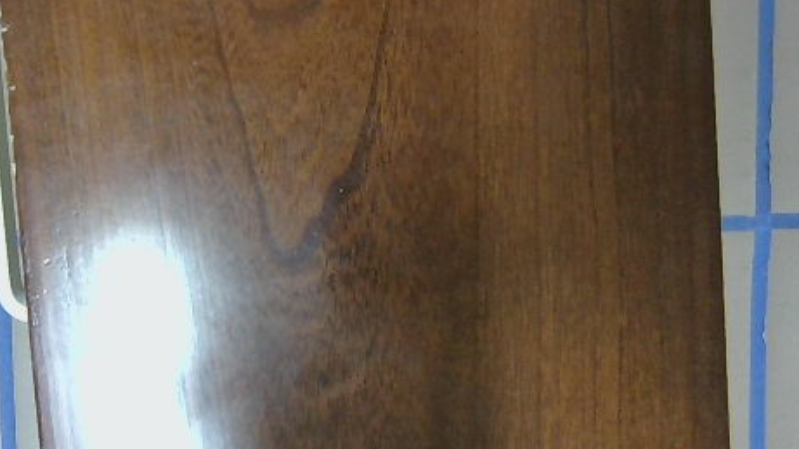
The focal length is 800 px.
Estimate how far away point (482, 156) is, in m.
0.296
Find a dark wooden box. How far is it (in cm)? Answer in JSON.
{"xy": [363, 195], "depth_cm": 29.8}
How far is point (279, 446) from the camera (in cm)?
30.4
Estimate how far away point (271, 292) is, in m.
0.301
